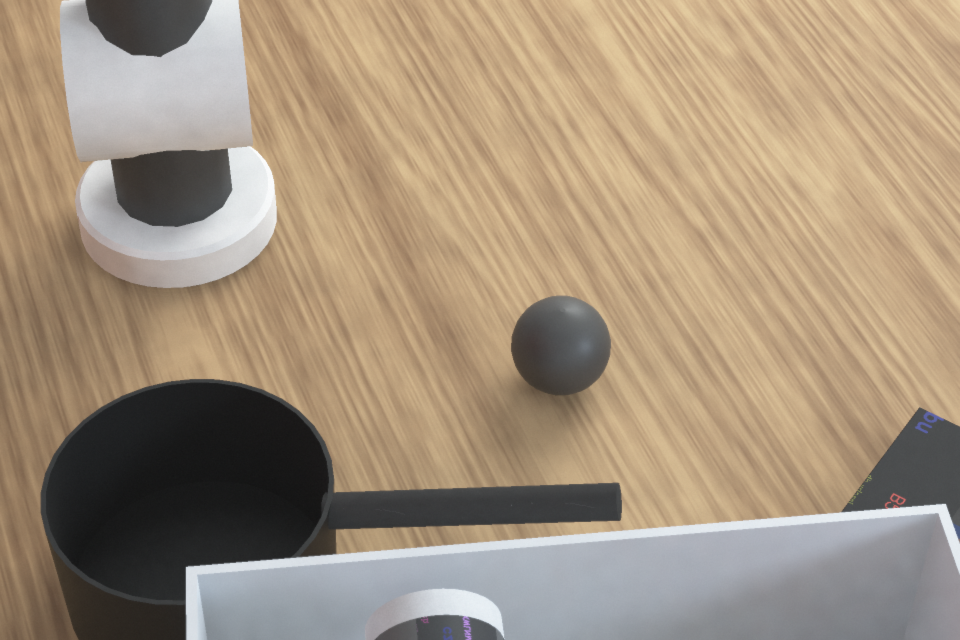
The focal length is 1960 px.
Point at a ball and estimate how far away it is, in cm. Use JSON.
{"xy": [561, 345], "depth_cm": 127.3}
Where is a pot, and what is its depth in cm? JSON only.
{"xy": [228, 501], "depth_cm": 124.9}
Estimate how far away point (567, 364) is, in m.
1.27
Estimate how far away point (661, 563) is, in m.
1.04
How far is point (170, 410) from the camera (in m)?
1.21
